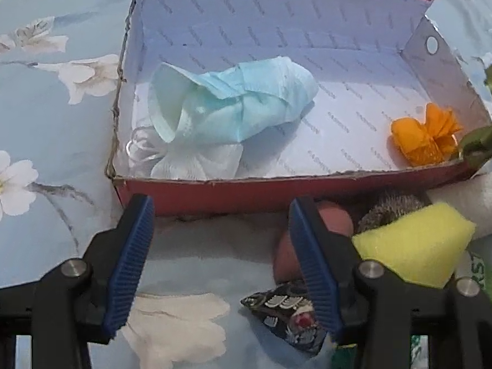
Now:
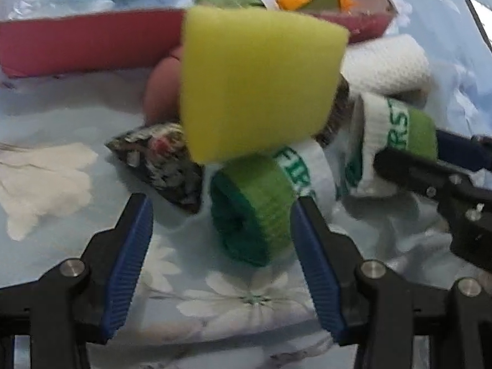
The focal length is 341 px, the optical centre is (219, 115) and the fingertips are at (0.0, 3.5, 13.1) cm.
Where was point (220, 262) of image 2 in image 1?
out of view
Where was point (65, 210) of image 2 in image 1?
[199, 358]
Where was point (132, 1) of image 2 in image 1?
[260, 141]
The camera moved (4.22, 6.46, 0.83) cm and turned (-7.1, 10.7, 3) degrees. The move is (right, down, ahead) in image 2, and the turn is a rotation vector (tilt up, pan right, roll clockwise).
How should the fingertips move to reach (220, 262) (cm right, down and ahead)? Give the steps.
Match in image 1: out of view, so can't triangulate
Depth ≈ 15.1 cm
Right of the camera ≈ 0.1 cm
Down from the camera ≈ 7.0 cm
From the fingertips = (right, down, depth) − fingertips = (0.1, 7.0, 15.1) − (0.0, 3.5, 13.1) = (0.1, 3.5, 2.0) cm
Would the fingertips close on that exact spot? no
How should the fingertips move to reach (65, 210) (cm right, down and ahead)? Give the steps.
Match in image 1: (199, 358)
Lens distortion: too large to triangulate
Depth ≈ 15.0 cm
Right of the camera ≈ -7.5 cm
Down from the camera ≈ 4.6 cm
From the fingertips = (right, down, depth) − fingertips = (-7.5, 4.6, 15.0) − (0.0, 3.5, 13.1) = (-7.5, 1.1, 1.9) cm
Would the fingertips close on that exact spot? no
